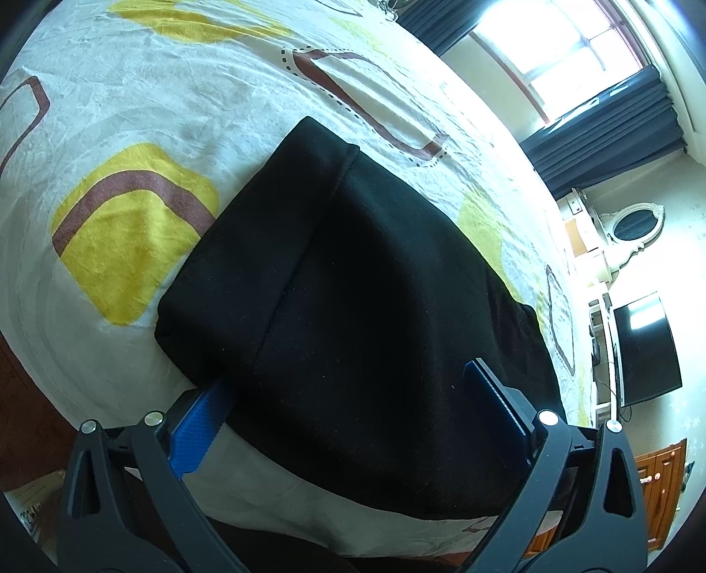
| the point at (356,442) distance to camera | 3.7 in |
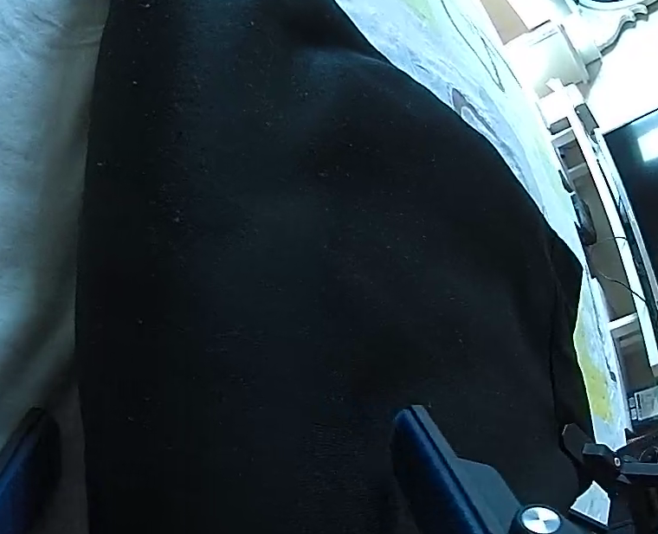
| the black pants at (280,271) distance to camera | 4.5 in |
